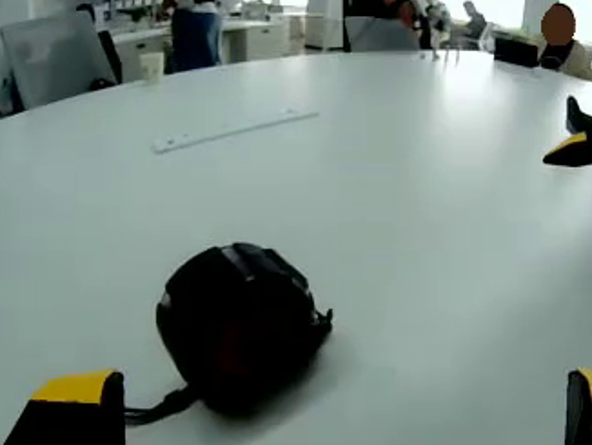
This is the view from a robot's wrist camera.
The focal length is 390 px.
**Tell me the distance from the viewpoint to the surface at x=502, y=6. Report lengths in centimetres. No need to be exact. Return JSON.**
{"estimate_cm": 436}

**How far is the surface at x=304, y=19 from me, looking through this camera? Report lengths in centimetres. No need to be exact. Return JSON.**
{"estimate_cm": 581}

**Are the camera and the surface at x=100, y=326 separated by more than 10 centimeters? Return JSON.**
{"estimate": true}

**At what distance from the camera does the surface at x=360, y=398 appear? Report lengths in centimetres. No need to be exact. Return JSON.**
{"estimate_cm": 22}

**Given the surface at x=543, y=129 and the surface at x=329, y=246, return the one farther from the camera. Return JSON.**
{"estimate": "surface at x=543, y=129"}

**From the camera's point of view, is the surface at x=327, y=387 more than 40 centimeters away? Return JSON.**
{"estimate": false}

